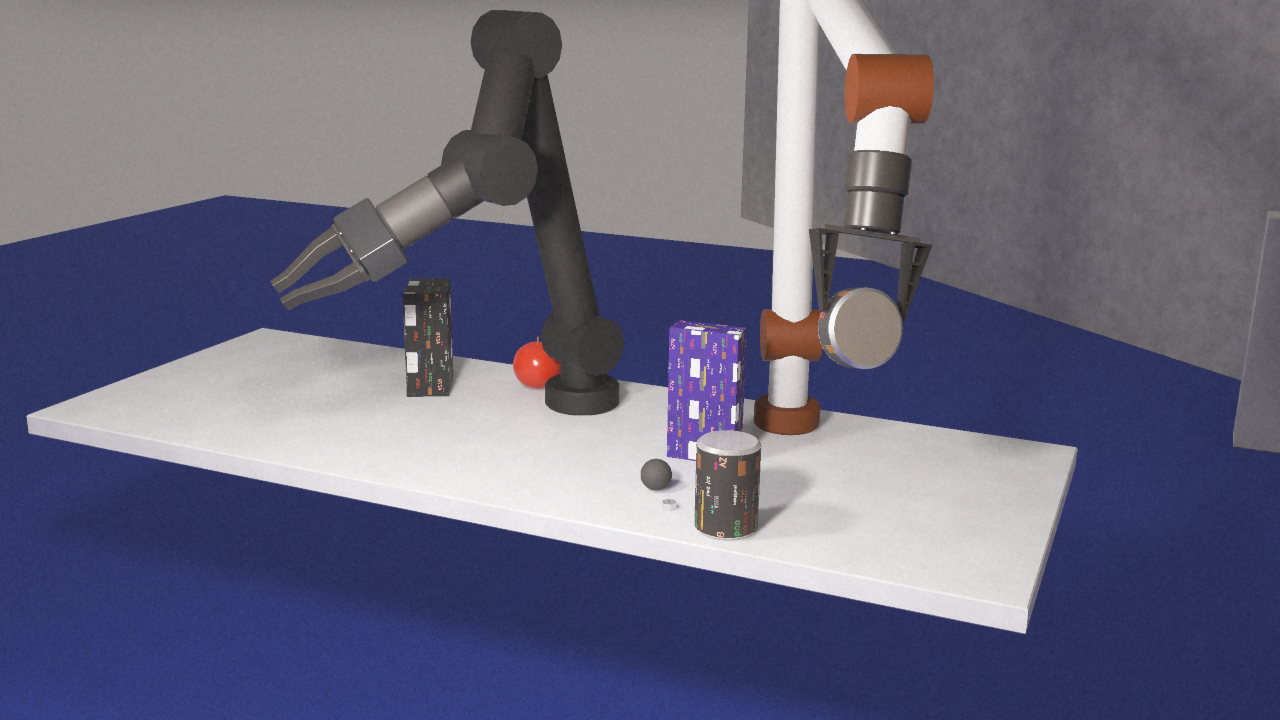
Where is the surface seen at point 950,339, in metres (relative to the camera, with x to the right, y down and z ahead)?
(1.173, -0.077, 4.896)

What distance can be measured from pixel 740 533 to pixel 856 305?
0.31 meters

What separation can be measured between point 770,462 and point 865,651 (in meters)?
1.08

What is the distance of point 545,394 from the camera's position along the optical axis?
1916 mm

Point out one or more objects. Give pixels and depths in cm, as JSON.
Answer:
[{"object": "ball", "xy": [656, 474], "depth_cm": 160.0}]

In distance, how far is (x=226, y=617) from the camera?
9.038 ft

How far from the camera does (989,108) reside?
17.621 feet

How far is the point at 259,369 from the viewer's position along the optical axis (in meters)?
2.08

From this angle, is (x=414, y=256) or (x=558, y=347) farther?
(x=414, y=256)

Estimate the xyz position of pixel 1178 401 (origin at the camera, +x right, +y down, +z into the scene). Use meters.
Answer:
(1.756, 0.135, 4.228)

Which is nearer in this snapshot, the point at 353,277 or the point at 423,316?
the point at 353,277

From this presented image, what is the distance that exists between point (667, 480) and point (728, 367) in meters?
0.17

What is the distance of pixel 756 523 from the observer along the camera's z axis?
4.914 feet

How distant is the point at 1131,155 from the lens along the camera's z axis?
15.591 ft

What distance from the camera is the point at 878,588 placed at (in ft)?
4.58

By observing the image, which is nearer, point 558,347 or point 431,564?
point 558,347

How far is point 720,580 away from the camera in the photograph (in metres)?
2.95

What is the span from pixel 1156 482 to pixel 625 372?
1740mm
